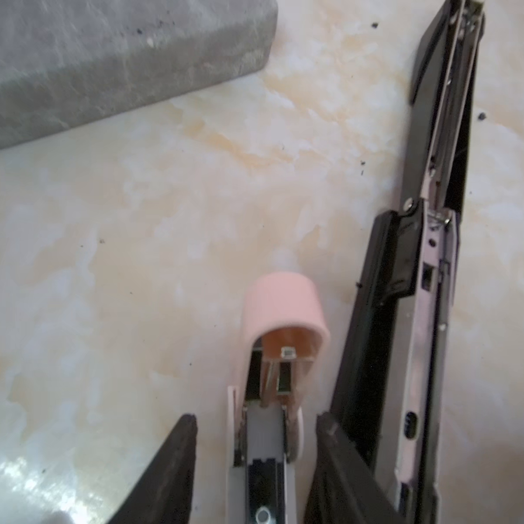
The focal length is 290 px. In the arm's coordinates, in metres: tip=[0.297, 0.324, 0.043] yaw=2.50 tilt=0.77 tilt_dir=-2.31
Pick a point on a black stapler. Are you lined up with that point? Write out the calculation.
Black stapler: pixel (436, 227)
Going straight down, the gripper lands at: (247, 421)
Error right in the picture ≈ 0.085 m
Error up in the picture ≈ 0.073 m
Picture right, in the arm's axes = (cos(yaw), sin(yaw)) = (cos(2.50), sin(2.50)) = (-0.801, 0.598)
Picture up, in the arm's axes = (-sin(yaw), cos(yaw)) = (-0.598, -0.801)
Move = error right * picture right + error up * picture up = 0.085 * (-0.801, 0.598) + 0.073 * (-0.598, -0.801) = (-0.112, -0.008) m
Target = tip + move = (0.297, 0.324) + (-0.112, -0.008) = (0.185, 0.316) m
Distance to move = sqrt((-0.112)^2 + (-0.008)^2) = 0.112 m
Lined up (within 0.02 m)? 0.112 >= 0.02, so no
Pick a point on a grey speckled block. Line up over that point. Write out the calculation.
Grey speckled block: pixel (83, 59)
Going straight down, the gripper lands at: (247, 421)
Error right in the picture ≈ -0.072 m
Error up in the picture ≈ 0.135 m
Picture right, in the arm's axes = (cos(yaw), sin(yaw)) = (cos(2.50), sin(2.50)) = (-0.801, 0.598)
Picture up, in the arm's axes = (-sin(yaw), cos(yaw)) = (-0.598, -0.801)
Move = error right * picture right + error up * picture up = -0.072 * (-0.801, 0.598) + 0.135 * (-0.598, -0.801) = (-0.023, -0.151) m
Target = tip + move = (0.297, 0.324) + (-0.023, -0.151) = (0.274, 0.173) m
Distance to move = sqrt((-0.023)^2 + (-0.151)^2) = 0.153 m
Lined up before moving (within 0.02 m)? 0.153 >= 0.02, so no
